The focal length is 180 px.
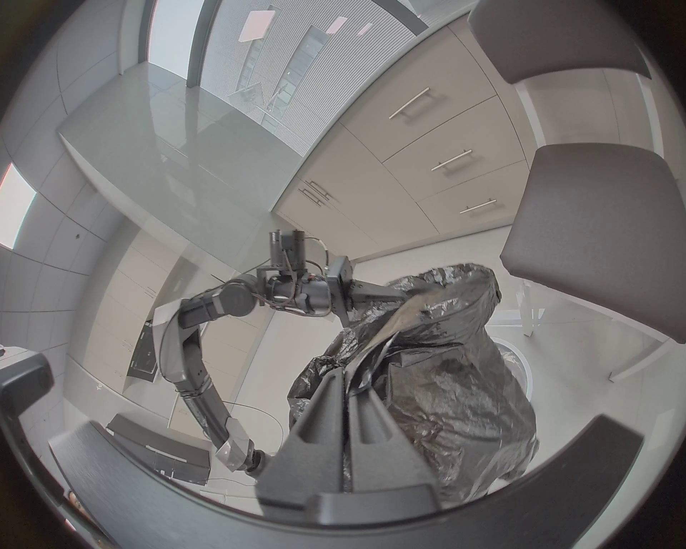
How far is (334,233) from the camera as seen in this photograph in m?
1.157

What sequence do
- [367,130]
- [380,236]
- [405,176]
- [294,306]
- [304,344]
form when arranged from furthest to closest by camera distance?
[304,344] > [380,236] > [405,176] > [367,130] > [294,306]

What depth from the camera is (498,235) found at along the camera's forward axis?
0.677 meters

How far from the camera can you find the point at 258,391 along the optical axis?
5.373 feet

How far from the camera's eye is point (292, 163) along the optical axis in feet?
4.162

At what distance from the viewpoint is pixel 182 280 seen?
2.127m

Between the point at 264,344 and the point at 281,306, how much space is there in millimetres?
2280

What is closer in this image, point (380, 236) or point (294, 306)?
point (294, 306)

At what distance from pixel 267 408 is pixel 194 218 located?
1.600 meters

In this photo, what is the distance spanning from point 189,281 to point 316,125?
258.7 centimetres

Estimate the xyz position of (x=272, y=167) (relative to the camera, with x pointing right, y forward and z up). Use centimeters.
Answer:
(-51.8, 117.7, 78.3)

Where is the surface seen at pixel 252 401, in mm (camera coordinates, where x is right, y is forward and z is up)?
(-986, 1628, -1365)

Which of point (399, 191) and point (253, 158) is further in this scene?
point (253, 158)

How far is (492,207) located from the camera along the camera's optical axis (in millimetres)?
576

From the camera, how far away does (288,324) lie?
191.7 cm

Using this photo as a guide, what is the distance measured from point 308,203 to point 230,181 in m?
0.578

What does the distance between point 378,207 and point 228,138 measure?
117.9 cm

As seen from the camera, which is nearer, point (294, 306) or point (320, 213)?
point (294, 306)

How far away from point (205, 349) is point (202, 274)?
1.087m

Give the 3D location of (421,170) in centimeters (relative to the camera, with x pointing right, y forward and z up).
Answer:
(28.1, 58.5, 37.6)

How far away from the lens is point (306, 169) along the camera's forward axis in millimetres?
768

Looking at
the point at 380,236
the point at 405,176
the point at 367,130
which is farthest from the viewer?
the point at 380,236

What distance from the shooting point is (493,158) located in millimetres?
422
